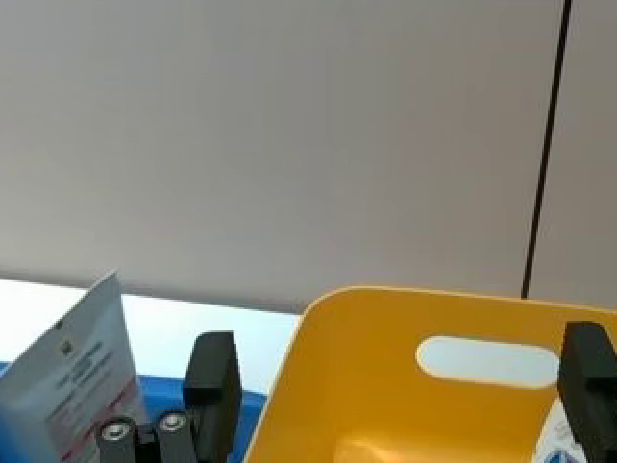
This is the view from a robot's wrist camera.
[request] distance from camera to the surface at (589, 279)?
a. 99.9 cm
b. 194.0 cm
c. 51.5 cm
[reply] c. 51.5 cm
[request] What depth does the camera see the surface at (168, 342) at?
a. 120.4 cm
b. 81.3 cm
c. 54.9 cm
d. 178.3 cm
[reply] c. 54.9 cm
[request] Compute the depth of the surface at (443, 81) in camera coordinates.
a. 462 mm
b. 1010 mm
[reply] a. 462 mm
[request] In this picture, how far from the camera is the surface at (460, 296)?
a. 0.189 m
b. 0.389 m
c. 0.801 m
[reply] b. 0.389 m
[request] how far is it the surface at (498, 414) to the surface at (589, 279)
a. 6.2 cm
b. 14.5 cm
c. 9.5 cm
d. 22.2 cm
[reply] b. 14.5 cm
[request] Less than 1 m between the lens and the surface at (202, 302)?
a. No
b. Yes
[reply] b. Yes
